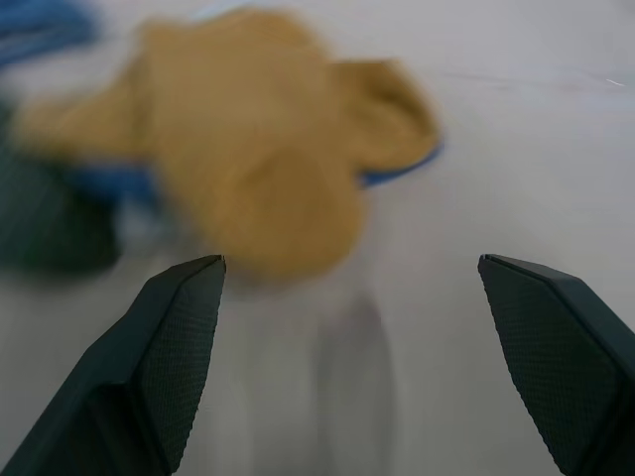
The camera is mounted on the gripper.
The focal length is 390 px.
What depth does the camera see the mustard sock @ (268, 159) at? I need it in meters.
Maybe 0.116 meters.
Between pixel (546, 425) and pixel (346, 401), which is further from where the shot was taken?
The more distant is pixel (346, 401).
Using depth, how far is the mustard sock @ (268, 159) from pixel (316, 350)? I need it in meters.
roughly 0.062 meters
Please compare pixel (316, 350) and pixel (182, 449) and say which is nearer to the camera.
The nearer one is pixel (182, 449).
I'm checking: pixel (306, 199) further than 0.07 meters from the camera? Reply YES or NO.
YES
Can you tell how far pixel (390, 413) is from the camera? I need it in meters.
Depth: 0.117 meters.
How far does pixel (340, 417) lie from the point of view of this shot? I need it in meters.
Estimated at 0.115 meters.
